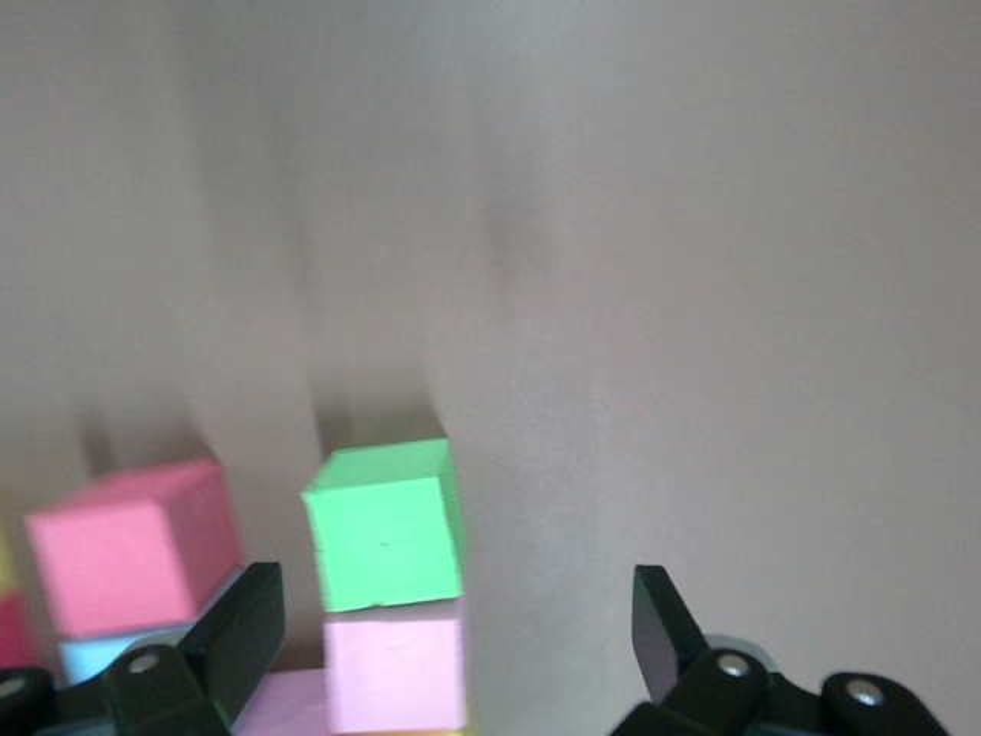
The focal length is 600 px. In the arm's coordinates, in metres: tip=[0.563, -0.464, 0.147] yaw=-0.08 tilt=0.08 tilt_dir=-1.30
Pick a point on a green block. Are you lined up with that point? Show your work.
Green block: pixel (383, 525)
Going straight down, the gripper lands at: (467, 442)
Error right in the picture ~ -0.035 m
Error up in the picture ~ -0.017 m
Picture right, in the arm's axes = (cos(yaw), sin(yaw)) = (cos(-0.08), sin(-0.08)) = (0.997, -0.080)
Picture up, in the arm's axes = (-sin(yaw), cos(yaw)) = (0.080, 0.997)
Move = error right * picture right + error up * picture up = -0.035 * (0.997, -0.080) + (-0.017) * (0.080, 0.997) = (-0.036, -0.014) m
New position = tip + move = (0.563, -0.464) + (-0.036, -0.014) = (0.527, -0.478) m
Length of the move = sqrt((-0.036)**2 + (-0.014)**2) = 0.039 m
Lined up (within 0.02 m)? 0.039 >= 0.02, so no
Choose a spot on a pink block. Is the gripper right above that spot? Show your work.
Pink block: pixel (397, 672)
Going straight down, the gripper lands at: (467, 442)
Error right in the picture ~ -0.032 m
Error up in the picture ~ -0.087 m
Picture right, in the arm's axes = (cos(yaw), sin(yaw)) = (cos(-0.08), sin(-0.08)) = (0.997, -0.080)
Picture up, in the arm's axes = (-sin(yaw), cos(yaw)) = (0.080, 0.997)
Move = error right * picture right + error up * picture up = -0.032 * (0.997, -0.080) + (-0.087) * (0.080, 0.997) = (-0.039, -0.084) m
New position = tip + move = (0.563, -0.464) + (-0.039, -0.084) = (0.524, -0.548) m
Length of the move = sqrt((-0.039)**2 + (-0.084)**2) = 0.093 m
Lined up (within 0.02 m)? 0.093 >= 0.02, so no
